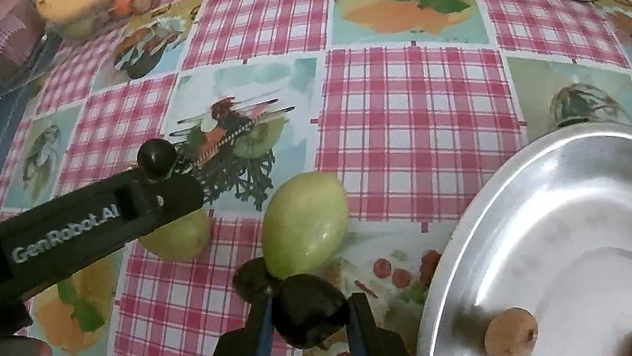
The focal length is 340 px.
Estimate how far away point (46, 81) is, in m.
0.34
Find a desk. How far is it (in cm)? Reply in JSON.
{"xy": [419, 100], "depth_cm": 19.3}
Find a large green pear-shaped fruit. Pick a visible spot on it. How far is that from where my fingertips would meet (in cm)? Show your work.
Where the fingertips would meet: at (309, 310), depth ≈ 12.9 cm
Large green pear-shaped fruit: at (304, 222), depth ≈ 15.1 cm
Ahead = object depth - fingertip depth = 15.1 - 12.9 = 2.2 cm
Right of the fingertips ≈ -0.2 cm
Down from the fingertips ≈ -3.3 cm
Distance = √(ahead² + right² + down²) = √(2.2² + (-0.2)² + (-3.3)²) = 4.0 cm
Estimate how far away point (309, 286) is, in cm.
12.1
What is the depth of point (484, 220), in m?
0.14
